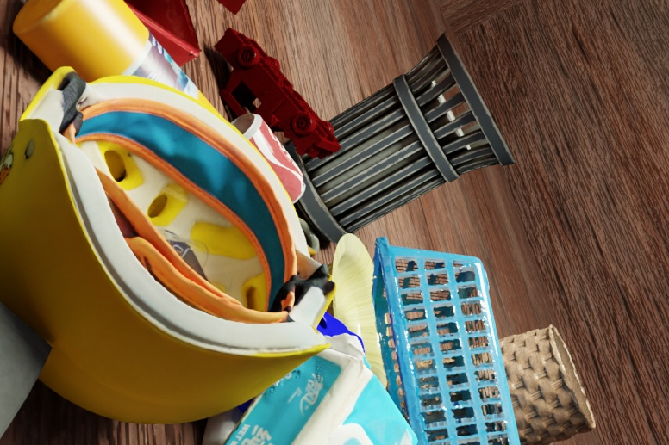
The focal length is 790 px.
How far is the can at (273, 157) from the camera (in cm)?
82.1
